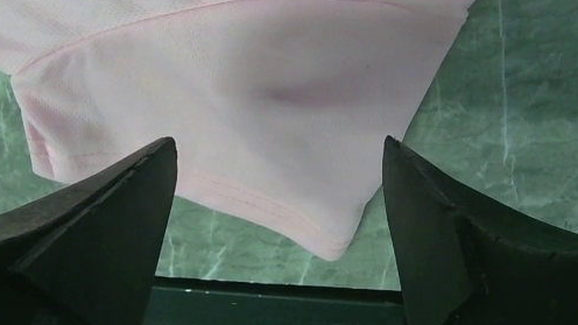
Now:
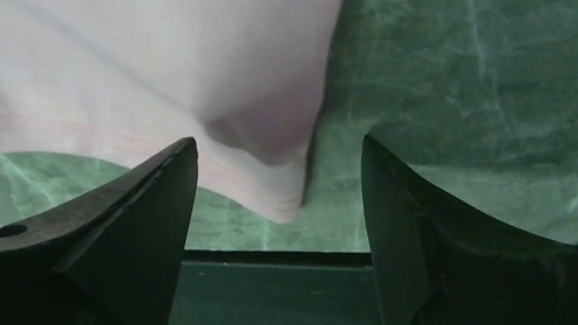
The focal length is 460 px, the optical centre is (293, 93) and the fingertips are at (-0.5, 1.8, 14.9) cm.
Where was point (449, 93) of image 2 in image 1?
[479, 170]
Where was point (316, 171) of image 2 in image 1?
[364, 220]
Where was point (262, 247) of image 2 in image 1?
[298, 281]
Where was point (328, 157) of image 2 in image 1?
[376, 210]
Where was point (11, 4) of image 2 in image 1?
[156, 70]
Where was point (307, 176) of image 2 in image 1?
[359, 224]
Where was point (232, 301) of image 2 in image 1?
out of view
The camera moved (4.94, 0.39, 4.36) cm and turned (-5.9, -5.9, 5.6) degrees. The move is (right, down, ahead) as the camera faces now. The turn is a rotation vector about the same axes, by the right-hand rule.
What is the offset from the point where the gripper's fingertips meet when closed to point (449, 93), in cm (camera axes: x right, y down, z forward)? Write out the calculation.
Match in image 1: (479, 170)
Lens distortion: small
Corrected for the turn = (479, 170) rotated by (5.9, 5.9, -5.6) degrees = (539, 103)
Disparity in x = 539 − 449 = 90 px
Pixels from centre = 539 − 293 = 246 px
Depth = (focal length × move right − pixels from centre × move ahead) / disparity = (460 × 4.94 − 246 × 4.36) / 90 = (2272.4 − 1072.56) / 90 = 1199.84 / 90 = 13.3 cm
Right of the camera = (x − centre x) × depth / focal length = (449 − 293) × 13.3 / 460 = 4.5 cm
Down from the camera = (y − centre y) × depth / focal length = (93 − 93) × 13.3 / 460 = 0.0 cm
From the fingertips = (right, down, depth) − fingertips = (4.5, 0.0, 13.3) − (-0.5, 1.8, 14.9) = (5.0, -1.8, -1.6) cm
If I closed now, would that point be between the fingertips? no
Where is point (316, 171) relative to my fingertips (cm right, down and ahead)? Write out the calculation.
Match in image 1: (364, 220)
Lens distortion: small
Corrected for the turn = (364, 220) rotated by (5.9, 5.9, -5.6) degrees = (421, 163)
Disparity in x = 421 − 316 = 105 px
Pixels from centre = 421 − 293 = 128 px
Depth = (focal length × move right − pixels from centre × move ahead) / disparity = (460 × 4.94 − 128 × 4.36) / 105 = (2272.4 − 558.08) / 105 = 1714.32 / 105 = 16.3 cm
Right of the camera = (x − centre x) × depth / focal length = (316 − 293) × 16.3 / 460 = 0.8 cm
Down from the camera = (y − centre y) × depth / focal length = (171 − 93) × 16.3 / 460 = 2.8 cm
From the fingertips = (right, down, depth) − fingertips = (0.8, 2.8, 16.3) − (-0.5, 1.8, 14.9) = (1.3, 1.0, 1.4) cm
If I closed now, would that point be between the fingertips? maybe
